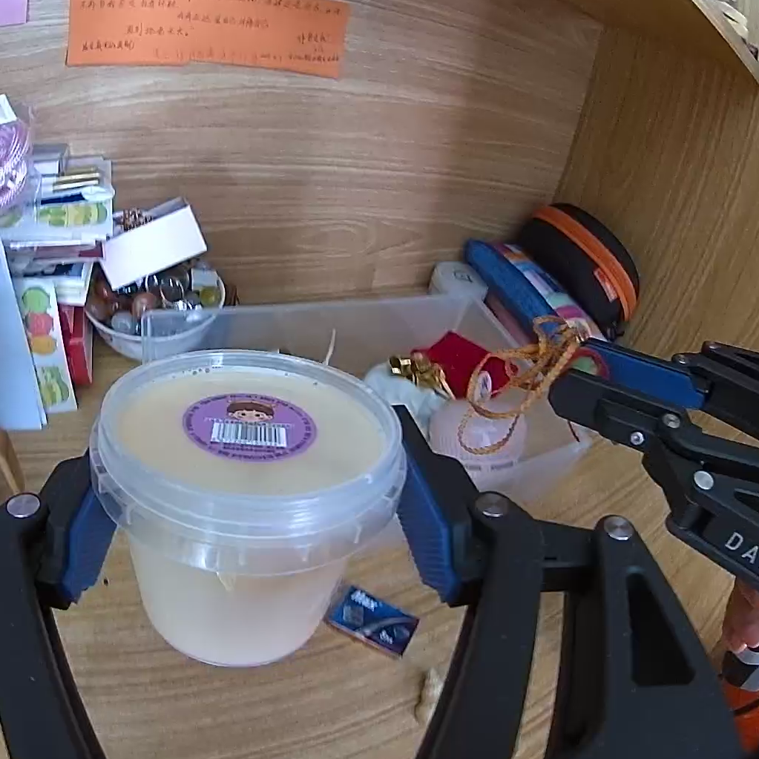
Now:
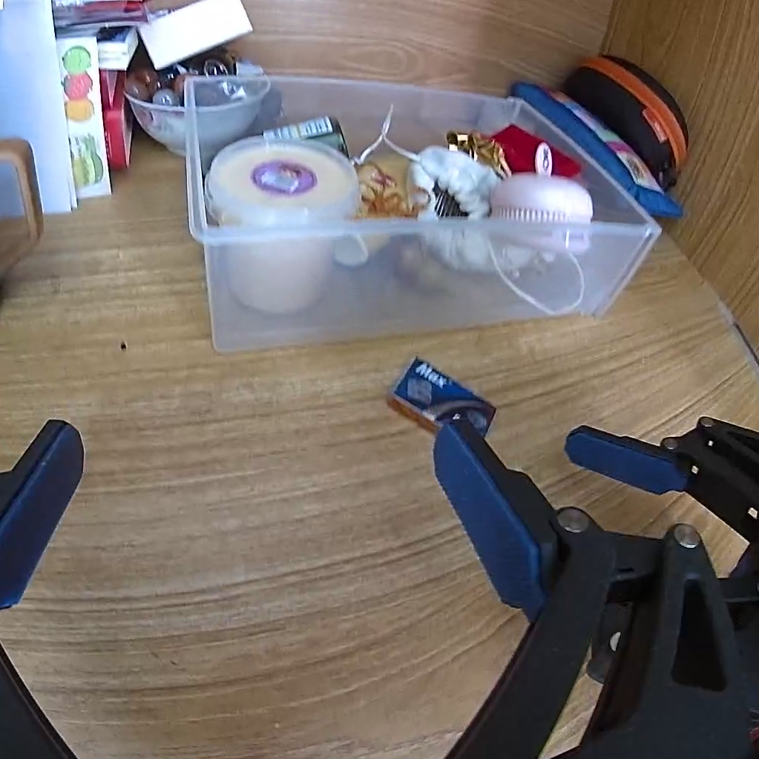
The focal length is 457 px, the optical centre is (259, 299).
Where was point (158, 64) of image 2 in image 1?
[115, 286]
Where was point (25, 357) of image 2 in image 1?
hidden
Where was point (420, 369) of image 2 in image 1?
[354, 595]
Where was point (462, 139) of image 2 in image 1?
[405, 363]
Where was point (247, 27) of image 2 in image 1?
[201, 247]
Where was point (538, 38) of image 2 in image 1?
[494, 192]
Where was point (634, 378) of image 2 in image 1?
hidden
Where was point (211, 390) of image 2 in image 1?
hidden
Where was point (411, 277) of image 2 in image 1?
hidden
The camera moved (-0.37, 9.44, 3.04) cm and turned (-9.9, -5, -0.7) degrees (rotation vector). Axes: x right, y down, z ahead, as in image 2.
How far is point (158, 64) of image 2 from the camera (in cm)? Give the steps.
Same point in image 1: (115, 286)
Lens distortion: too large to triangulate
Depth by eye ≈ 27.3 cm
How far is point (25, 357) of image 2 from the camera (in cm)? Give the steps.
Same point in image 1: hidden, so can't triangulate
Depth by eye ≈ 19.6 cm
